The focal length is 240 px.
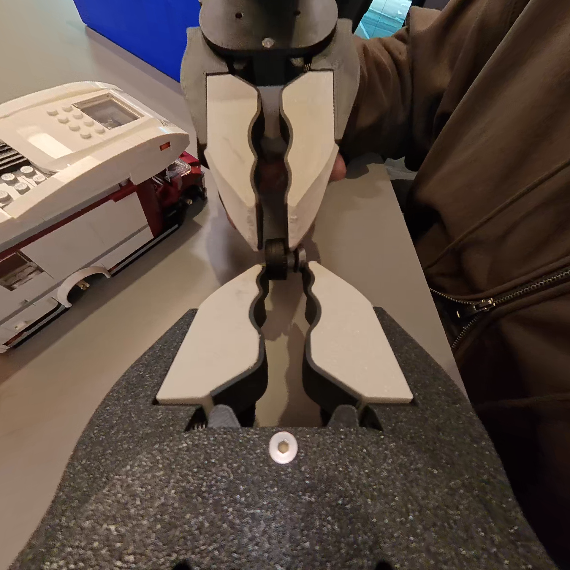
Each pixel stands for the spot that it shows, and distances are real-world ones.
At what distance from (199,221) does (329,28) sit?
15.7cm

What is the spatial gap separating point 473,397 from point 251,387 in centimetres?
25.6

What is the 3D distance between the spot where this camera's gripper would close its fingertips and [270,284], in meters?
0.062

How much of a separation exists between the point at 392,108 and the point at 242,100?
0.238m

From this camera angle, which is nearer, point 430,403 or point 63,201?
point 430,403

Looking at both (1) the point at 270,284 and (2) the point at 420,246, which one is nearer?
(1) the point at 270,284

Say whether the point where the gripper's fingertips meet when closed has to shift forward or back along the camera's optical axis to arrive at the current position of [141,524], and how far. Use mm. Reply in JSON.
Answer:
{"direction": "back", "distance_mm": 104}

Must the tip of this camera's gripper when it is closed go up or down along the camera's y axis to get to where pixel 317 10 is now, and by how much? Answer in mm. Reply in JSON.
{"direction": "up", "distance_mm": 132}

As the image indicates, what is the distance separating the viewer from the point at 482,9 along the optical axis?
0.720 ft

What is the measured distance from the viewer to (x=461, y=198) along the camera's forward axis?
235 mm

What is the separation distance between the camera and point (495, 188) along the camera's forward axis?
0.209m

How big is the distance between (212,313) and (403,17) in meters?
5.133

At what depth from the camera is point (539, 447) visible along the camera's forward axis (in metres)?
0.175

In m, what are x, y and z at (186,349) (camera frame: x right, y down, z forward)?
(-0.031, 0.021, 0.076)

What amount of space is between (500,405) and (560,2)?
0.303 metres

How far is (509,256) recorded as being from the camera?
200 mm

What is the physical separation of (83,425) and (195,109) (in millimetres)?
181

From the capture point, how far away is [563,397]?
0.157 m

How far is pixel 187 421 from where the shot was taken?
5.8cm

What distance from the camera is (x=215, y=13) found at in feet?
0.410

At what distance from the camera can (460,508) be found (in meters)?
0.042

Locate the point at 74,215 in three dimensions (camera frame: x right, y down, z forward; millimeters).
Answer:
(-112, -37, 127)

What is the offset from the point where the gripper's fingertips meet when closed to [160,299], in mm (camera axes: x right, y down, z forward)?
(-92, 20, 33)

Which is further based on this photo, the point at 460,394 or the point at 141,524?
the point at 460,394

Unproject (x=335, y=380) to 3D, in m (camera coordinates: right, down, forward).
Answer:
(0.014, 0.027, 0.067)

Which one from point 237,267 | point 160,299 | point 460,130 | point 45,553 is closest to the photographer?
point 45,553

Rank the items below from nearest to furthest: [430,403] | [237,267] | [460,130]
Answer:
[430,403], [237,267], [460,130]
